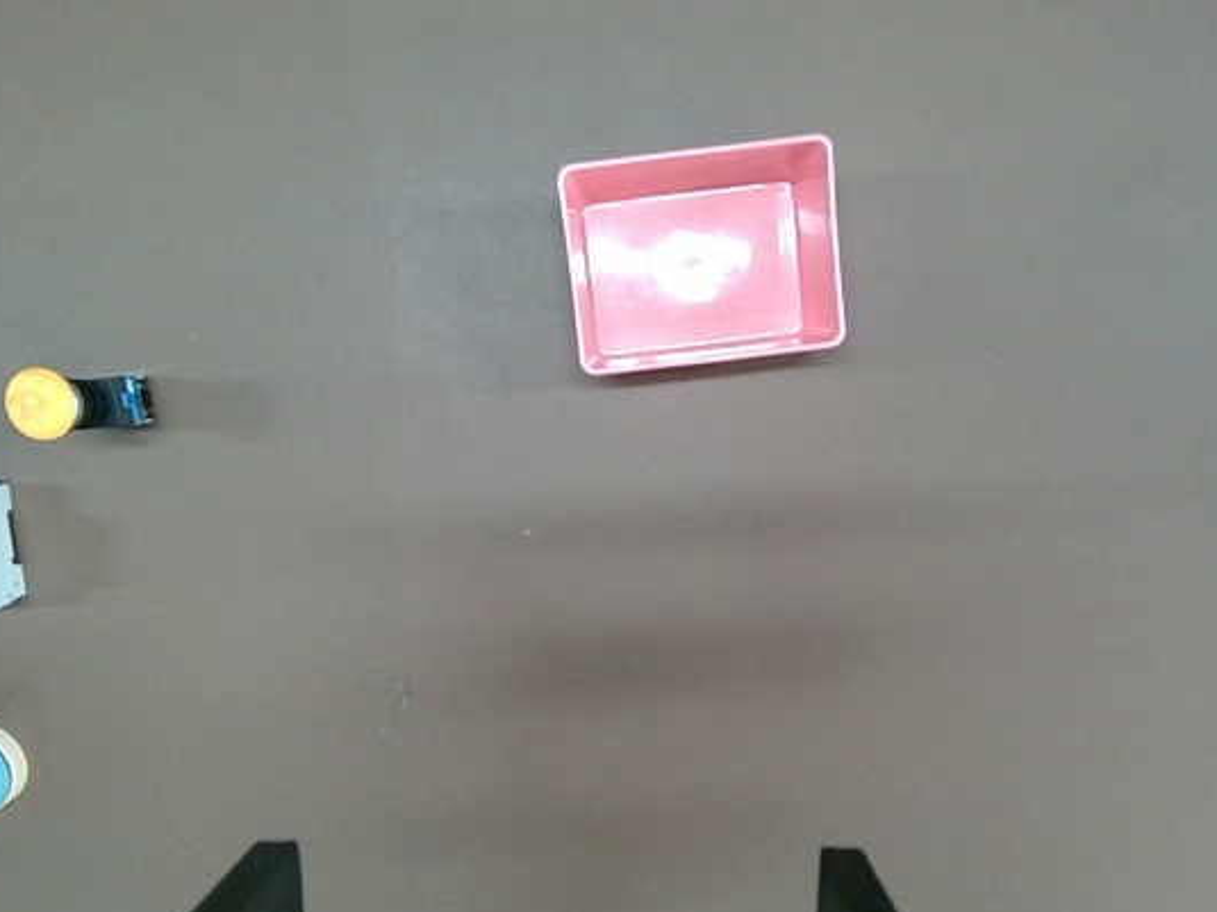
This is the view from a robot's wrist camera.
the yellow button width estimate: 40 mm
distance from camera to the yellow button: 468 mm
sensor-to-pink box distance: 531 mm
